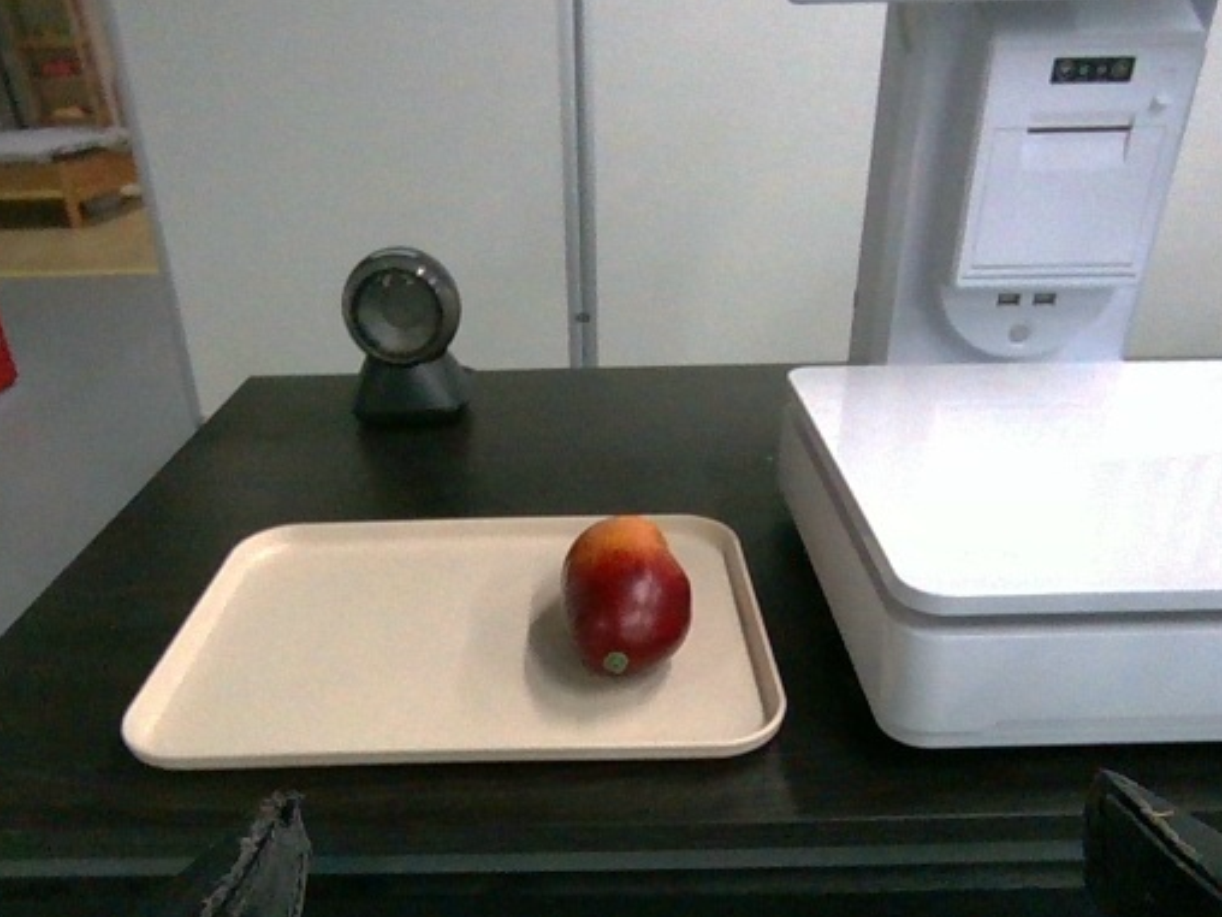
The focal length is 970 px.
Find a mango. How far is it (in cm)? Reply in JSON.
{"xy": [629, 595], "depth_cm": 45.5}
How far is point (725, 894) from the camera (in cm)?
41.0
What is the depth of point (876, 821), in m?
0.396
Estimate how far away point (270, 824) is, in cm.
9.3
